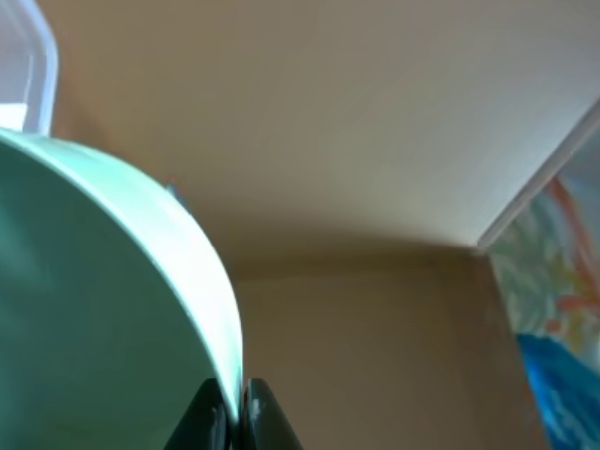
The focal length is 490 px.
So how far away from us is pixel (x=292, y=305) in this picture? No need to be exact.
about 112 centimeters

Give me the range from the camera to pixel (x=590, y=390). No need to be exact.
about 202 centimeters

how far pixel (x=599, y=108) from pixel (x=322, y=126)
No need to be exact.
about 40 centimeters

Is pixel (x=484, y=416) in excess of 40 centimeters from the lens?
yes

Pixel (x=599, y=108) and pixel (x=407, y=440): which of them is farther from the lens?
pixel (x=407, y=440)

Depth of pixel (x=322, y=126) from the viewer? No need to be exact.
about 75 centimeters

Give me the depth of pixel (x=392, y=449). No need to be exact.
about 97 centimeters

